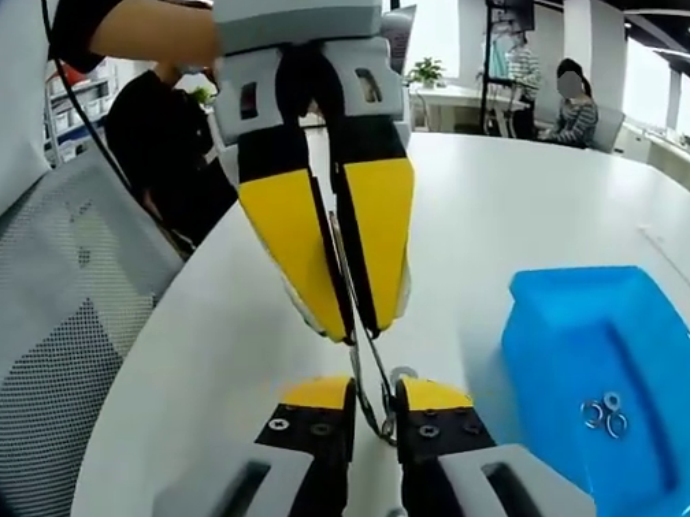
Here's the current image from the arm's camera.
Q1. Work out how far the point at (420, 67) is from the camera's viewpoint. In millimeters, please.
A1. 2519 millimeters

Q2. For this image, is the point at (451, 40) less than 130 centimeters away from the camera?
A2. no

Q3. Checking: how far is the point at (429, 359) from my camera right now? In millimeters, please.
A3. 164 millimeters

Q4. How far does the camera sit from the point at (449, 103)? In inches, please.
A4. 69.3 inches

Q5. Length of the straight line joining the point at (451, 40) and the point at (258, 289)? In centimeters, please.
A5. 453.6 centimeters

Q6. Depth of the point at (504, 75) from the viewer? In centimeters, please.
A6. 133.8 centimeters

